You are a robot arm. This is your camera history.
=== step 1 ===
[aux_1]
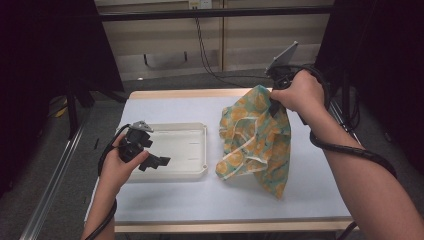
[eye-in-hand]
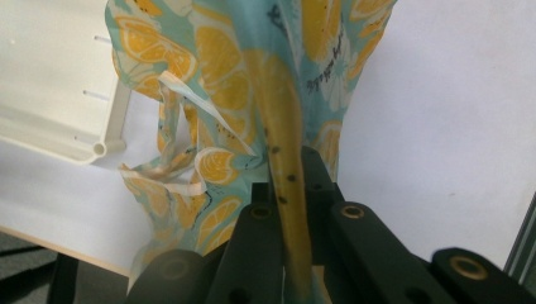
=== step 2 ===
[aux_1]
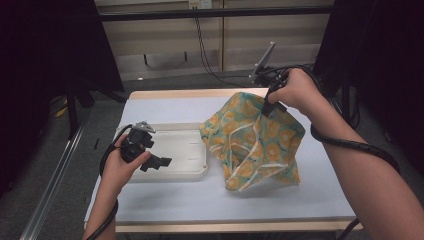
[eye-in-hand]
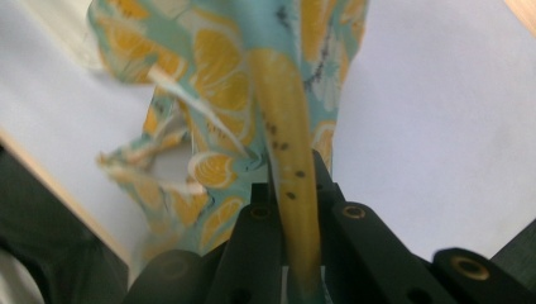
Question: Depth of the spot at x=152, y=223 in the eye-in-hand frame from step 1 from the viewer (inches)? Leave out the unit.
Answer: 12.7

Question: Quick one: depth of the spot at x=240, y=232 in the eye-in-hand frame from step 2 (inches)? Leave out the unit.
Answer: 2.6

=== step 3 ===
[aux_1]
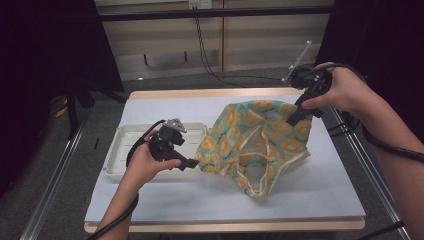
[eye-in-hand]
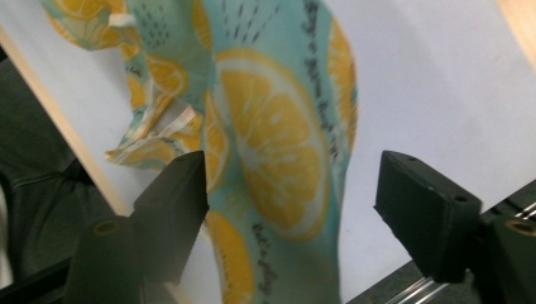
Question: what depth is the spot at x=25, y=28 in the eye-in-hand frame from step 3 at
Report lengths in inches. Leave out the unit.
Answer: 12.3

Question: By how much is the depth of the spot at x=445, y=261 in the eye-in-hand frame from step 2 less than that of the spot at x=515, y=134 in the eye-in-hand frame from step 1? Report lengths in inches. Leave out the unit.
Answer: 8.8

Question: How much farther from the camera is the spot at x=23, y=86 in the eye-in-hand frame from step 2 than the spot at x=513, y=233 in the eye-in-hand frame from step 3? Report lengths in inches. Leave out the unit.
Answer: 9.4

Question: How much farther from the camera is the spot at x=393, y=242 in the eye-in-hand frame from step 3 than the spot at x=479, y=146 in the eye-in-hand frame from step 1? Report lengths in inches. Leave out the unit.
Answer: 2.1

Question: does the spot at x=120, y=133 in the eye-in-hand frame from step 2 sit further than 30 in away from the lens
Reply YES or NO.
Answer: NO

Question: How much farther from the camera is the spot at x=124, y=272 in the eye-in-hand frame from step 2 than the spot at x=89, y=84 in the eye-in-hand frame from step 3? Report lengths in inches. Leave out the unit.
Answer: 5.4

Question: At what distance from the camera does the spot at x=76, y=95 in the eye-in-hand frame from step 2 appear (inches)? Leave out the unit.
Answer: 11.9

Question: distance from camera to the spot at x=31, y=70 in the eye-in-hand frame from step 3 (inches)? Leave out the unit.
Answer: 12.5

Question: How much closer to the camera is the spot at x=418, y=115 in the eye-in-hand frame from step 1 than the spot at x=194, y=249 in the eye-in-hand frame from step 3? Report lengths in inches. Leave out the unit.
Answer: 1.7

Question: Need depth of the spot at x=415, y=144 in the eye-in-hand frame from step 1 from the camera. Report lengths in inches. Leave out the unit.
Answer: 11.4

